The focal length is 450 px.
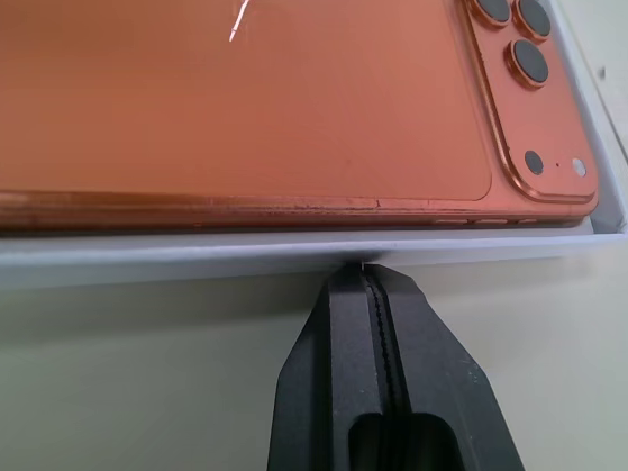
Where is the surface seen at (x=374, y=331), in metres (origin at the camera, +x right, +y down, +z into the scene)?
(0.010, 0.015, 0.071)

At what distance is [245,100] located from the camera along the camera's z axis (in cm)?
8.5

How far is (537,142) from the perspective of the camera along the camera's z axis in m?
0.121

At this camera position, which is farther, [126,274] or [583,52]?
[583,52]

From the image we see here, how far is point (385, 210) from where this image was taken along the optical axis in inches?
3.51

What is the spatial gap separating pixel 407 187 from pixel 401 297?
27 millimetres

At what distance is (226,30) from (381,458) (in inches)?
3.21

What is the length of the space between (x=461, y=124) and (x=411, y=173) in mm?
26

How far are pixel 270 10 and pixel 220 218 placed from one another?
50mm

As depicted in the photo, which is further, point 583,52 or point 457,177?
point 583,52

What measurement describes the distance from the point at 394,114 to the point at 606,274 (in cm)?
10.9

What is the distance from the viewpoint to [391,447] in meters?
0.060

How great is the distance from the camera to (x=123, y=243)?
69 millimetres

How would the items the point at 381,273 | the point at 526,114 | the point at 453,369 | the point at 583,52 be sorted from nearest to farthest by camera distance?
the point at 453,369, the point at 381,273, the point at 526,114, the point at 583,52

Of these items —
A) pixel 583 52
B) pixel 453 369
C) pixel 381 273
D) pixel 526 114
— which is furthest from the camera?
pixel 583 52

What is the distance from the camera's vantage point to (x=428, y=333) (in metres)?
0.069

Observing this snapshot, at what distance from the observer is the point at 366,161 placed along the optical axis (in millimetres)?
91

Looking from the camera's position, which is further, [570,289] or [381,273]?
[570,289]

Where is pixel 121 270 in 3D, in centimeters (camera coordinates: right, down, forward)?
(-3.1, 0.6, 7.3)

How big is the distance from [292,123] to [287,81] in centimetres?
1.0

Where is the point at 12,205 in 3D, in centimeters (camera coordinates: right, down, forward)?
(-4.2, -0.4, 6.3)

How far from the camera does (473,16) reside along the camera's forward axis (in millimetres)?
125

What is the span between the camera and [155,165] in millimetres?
72
